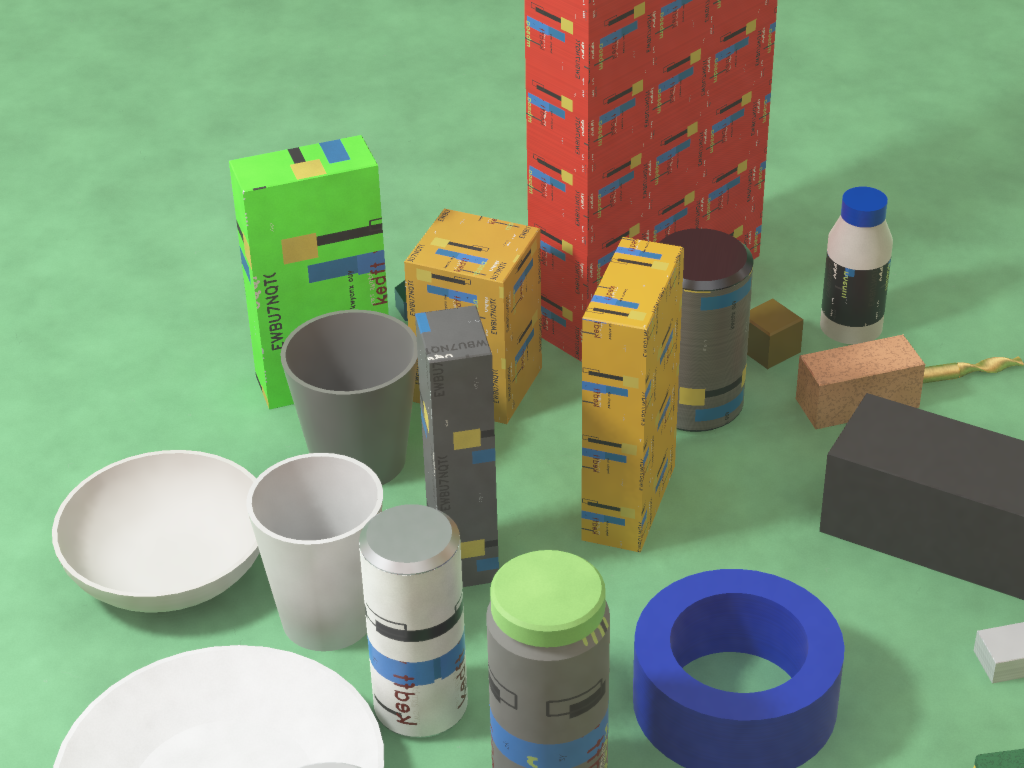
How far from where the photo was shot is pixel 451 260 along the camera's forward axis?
4.197 feet

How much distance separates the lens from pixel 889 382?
1315mm

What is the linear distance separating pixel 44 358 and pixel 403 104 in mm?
408

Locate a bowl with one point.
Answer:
[158,530]

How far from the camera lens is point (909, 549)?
1.218m

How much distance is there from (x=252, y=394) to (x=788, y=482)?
36.5cm

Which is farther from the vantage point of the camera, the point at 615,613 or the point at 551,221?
the point at 551,221

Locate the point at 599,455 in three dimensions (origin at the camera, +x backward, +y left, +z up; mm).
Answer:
(-1196, -52, -42)

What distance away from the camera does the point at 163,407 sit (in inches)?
53.30

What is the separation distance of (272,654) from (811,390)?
1.320ft

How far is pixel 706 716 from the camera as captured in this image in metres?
1.069

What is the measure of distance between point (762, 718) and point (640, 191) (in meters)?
0.408

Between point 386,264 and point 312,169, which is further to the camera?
point 386,264

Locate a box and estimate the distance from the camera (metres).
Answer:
(856,375), 1.306 metres

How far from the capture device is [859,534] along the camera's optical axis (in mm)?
1231

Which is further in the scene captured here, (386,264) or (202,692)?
(386,264)

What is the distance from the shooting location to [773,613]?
3.736 feet

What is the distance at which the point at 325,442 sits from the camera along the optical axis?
1257 millimetres

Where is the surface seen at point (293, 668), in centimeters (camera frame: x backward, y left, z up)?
(-113.7, 12.3, -16.0)
